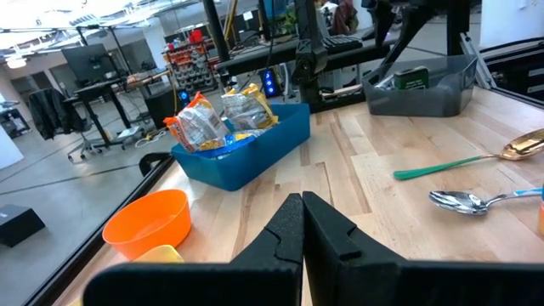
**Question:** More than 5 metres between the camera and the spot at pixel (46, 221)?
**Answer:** No

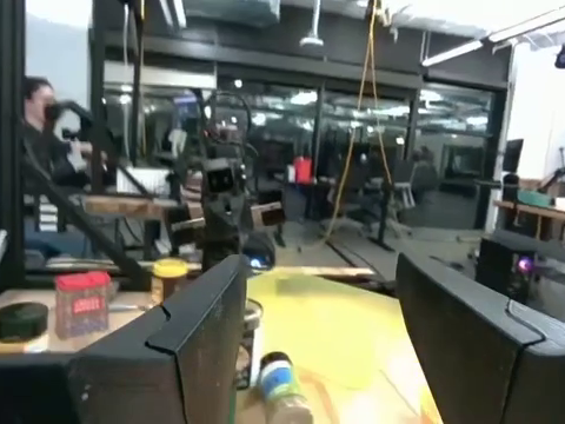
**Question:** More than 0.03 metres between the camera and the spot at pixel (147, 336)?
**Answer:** Yes

